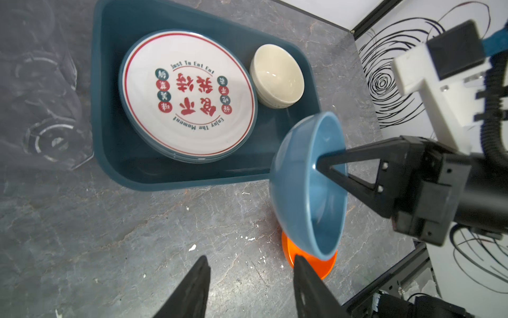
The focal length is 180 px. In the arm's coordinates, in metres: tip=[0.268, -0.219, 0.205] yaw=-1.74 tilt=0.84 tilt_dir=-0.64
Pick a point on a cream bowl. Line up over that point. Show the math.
Cream bowl: at (277, 74)
Spot straight below the gripper: (189, 231)
Gap right in the picture ≈ 0.152 m
Gap up in the picture ≈ 0.291 m
Picture right, in the arm's axes = (cos(yaw), sin(yaw)) = (cos(-1.74), sin(-1.74)) = (-0.168, -0.986)
Picture up, in the arm's axes = (-sin(yaw), cos(yaw)) = (0.986, -0.168)
Move = gap right * picture right + gap up * picture up = 0.152 * (-0.168, -0.986) + 0.291 * (0.986, -0.168) = (0.261, -0.199) m
New position = tip + move = (0.268, -0.219) + (0.261, -0.199) = (0.529, -0.418) m
Length of the move = sqrt(0.261^2 + (-0.199)^2) = 0.328 m
Lined up to begin with (within 0.02 m)? 0.328 >= 0.02, so no
